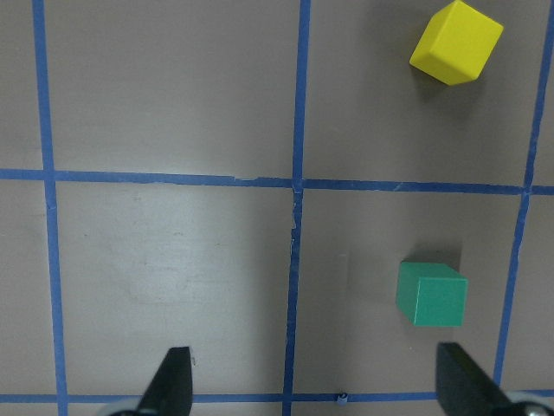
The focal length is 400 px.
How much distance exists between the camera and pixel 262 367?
435 millimetres

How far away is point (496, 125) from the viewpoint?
0.405 meters

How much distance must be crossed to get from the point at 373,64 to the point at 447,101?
0.084 meters

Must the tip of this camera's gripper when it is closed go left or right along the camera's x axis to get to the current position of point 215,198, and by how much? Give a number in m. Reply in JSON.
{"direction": "left", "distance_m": 0.076}

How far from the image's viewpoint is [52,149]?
378mm

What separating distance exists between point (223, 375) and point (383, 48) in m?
0.373

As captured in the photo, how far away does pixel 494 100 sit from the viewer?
0.401m

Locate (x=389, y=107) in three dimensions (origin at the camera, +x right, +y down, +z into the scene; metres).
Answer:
(0.108, -0.101, 0.394)

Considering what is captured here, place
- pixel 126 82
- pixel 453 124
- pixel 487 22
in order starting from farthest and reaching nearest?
pixel 453 124
pixel 126 82
pixel 487 22

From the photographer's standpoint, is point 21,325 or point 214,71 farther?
point 21,325

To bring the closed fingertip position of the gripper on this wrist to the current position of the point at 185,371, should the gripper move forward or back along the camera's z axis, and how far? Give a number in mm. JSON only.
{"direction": "back", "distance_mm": 22}

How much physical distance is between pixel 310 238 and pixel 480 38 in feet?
0.771

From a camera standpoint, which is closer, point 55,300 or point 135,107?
point 135,107

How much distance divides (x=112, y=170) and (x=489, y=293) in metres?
0.415

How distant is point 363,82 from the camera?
1.272 feet

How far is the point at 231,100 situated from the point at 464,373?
318mm

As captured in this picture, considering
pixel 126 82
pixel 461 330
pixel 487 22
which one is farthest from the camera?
pixel 461 330

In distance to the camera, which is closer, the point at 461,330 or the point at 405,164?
the point at 405,164

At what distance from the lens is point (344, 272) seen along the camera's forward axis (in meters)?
0.422

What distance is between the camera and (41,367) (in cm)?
41.7

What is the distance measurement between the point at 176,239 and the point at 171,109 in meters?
0.127

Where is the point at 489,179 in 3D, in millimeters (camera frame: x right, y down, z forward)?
(217, -31, 415)

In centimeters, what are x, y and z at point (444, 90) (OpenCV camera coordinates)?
(16.2, -11.7, 39.5)

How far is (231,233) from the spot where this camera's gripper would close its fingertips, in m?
0.255

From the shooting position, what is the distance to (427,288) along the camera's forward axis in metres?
0.379

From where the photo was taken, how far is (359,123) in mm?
395

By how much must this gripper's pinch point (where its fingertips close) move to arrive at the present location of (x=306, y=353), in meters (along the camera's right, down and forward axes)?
(0.017, 0.098, 0.275)
